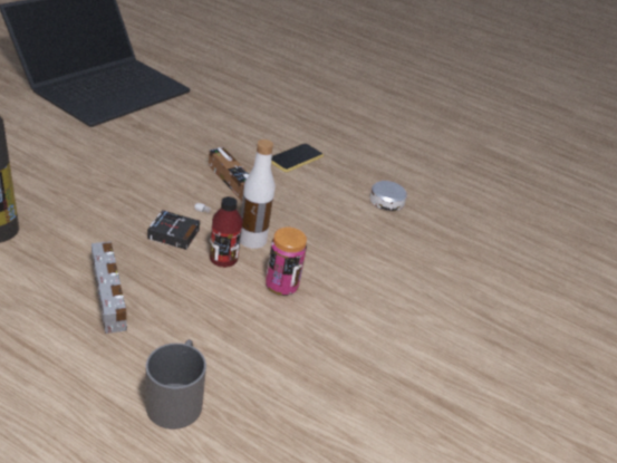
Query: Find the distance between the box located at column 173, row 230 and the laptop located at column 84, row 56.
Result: 0.77 m
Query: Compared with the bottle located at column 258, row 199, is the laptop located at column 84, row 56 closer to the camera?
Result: no
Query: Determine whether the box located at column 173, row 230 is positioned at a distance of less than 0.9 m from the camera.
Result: no
